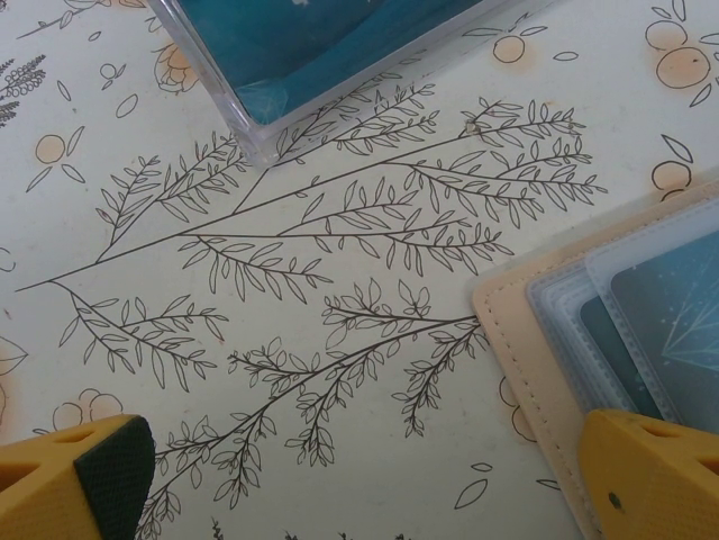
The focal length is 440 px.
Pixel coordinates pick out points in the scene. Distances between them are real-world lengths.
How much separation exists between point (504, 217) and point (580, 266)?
0.021 meters

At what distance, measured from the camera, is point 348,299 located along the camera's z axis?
0.110 metres

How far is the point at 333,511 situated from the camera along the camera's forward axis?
10.2 centimetres

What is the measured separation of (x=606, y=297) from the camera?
10.0 cm

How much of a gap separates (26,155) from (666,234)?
6.77 inches

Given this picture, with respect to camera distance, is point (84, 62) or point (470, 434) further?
point (84, 62)

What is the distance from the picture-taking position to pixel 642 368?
0.310 feet

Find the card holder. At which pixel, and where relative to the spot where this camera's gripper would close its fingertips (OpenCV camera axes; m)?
(522, 338), offset (0.038, -0.019, 0.010)

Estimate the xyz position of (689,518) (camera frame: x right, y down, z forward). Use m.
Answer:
(0.049, 0.036, 0.064)

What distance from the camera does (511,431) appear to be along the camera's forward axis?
0.100 metres

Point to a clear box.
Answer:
(303, 51)

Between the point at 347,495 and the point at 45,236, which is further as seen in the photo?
the point at 45,236

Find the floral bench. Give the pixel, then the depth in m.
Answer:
(337,281), 0.112 m

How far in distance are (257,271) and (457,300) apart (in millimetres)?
51

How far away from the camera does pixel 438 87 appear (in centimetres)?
11.8

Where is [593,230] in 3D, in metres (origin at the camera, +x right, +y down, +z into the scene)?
(0.058, -0.010, 0.107)

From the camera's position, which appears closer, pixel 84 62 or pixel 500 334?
pixel 500 334

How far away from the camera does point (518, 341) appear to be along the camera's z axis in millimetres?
104

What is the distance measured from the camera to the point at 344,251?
0.370 ft

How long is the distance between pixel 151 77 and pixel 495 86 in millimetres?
98
